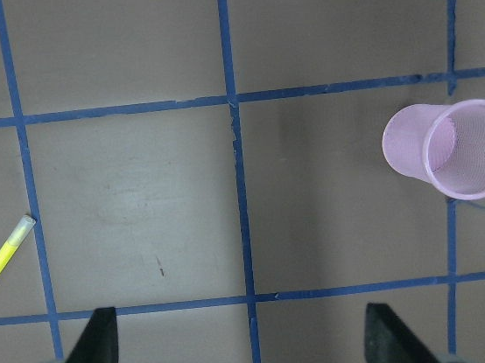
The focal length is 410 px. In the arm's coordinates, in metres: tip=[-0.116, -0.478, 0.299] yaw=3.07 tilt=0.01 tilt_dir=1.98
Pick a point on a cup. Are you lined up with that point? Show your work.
Cup: pixel (437, 150)
Where the gripper would land: (219, 186)
Offset right in the picture ≈ 0.246 m
Offset up in the picture ≈ 0.037 m
Picture right, in the arm's axes = (cos(yaw), sin(yaw)) = (cos(3.07), sin(3.07)) = (-0.997, 0.072)
Picture up, in the arm's axes = (-sin(yaw), cos(yaw)) = (-0.072, -0.997)
Move = offset right × picture right + offset up × picture up = 0.246 × (-0.997, 0.072) + 0.037 × (-0.072, -0.997) = (-0.248, -0.019) m
New position = tip + move = (-0.116, -0.478) + (-0.248, -0.019) = (-0.364, -0.497) m
Length of the move = √((-0.248)² + (-0.019)²) = 0.249 m
Lined up (within 0.02 m)? 0.249 ≥ 0.02, so no
